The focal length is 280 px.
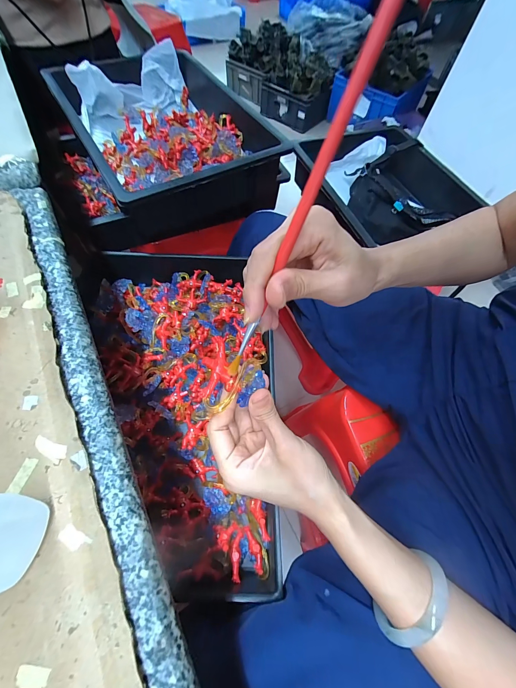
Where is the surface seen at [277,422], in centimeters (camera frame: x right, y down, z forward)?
(1.5, 6.1, 22.0)

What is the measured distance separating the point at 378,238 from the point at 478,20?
3.627ft

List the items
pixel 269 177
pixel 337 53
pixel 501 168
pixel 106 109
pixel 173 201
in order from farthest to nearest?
pixel 337 53
pixel 501 168
pixel 106 109
pixel 269 177
pixel 173 201

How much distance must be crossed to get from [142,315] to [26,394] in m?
0.277

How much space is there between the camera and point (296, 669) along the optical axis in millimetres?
222

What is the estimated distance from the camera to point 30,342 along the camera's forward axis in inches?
8.61

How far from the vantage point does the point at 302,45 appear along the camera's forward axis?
195.3 centimetres

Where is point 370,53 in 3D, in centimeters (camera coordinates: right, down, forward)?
(5.0, -12.9, 12.6)

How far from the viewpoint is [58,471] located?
17.9cm

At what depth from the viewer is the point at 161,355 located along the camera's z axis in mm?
440

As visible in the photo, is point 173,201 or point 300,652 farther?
point 173,201

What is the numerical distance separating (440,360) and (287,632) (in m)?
0.333

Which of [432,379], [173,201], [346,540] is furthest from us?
[173,201]

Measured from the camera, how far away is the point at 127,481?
18.8 cm

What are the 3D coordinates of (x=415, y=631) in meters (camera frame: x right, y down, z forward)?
(0.112, 0.205, 0.203)

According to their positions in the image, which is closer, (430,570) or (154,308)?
(430,570)

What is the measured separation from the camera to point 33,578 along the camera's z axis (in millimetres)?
153

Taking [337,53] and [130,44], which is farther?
[337,53]

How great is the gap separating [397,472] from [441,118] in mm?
1578

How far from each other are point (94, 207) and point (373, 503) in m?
0.676

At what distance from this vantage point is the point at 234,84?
7.142 feet

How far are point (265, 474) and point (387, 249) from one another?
8.15 inches

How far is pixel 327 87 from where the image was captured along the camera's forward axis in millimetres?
1692
